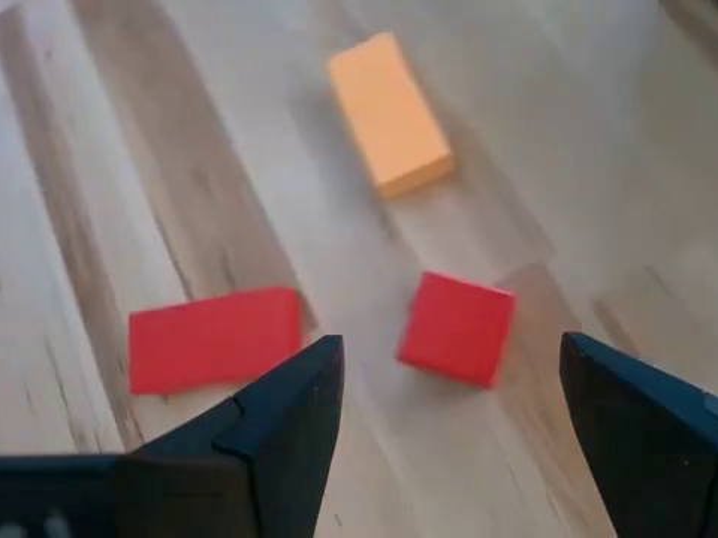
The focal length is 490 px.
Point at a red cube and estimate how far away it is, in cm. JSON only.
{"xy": [458, 328], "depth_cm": 14.8}
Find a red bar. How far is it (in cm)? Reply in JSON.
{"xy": [214, 339], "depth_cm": 17.2}
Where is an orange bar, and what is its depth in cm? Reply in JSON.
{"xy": [389, 112], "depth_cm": 18.4}
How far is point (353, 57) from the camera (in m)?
0.192
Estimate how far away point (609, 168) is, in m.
0.185
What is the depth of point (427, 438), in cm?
17.0
